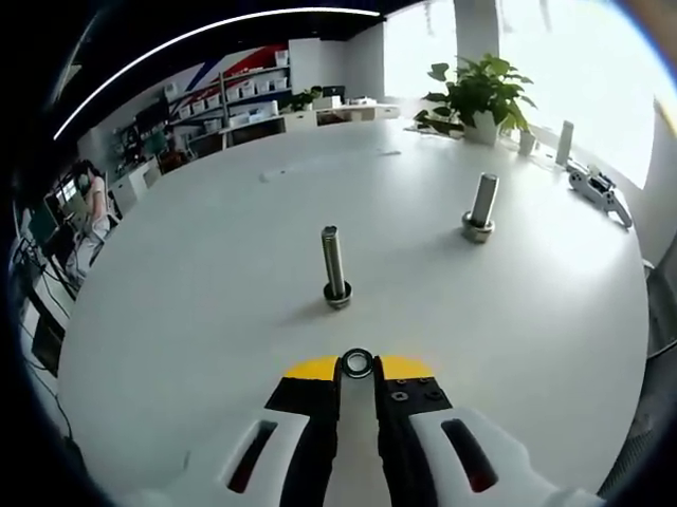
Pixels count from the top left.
Q: what depth is the spot at x=214, y=128 at
Use m.
A: about 3.279 m
Q: Depth of the spot at x=506, y=158 from the viewer in m?
A: about 0.515 m
Q: Need to know the nearer one: the spot at x=361, y=277 or the spot at x=329, y=369.
A: the spot at x=329, y=369
Q: Depth reading at the spot at x=391, y=200 in m?
A: about 0.283 m
Q: depth of the spot at x=382, y=89 relative to the spot at x=365, y=180, how much more
Use m.
A: about 2.897 m
Q: How far is it from the spot at x=361, y=277 over to the spot at x=382, y=89 in m?
A: about 4.393 m
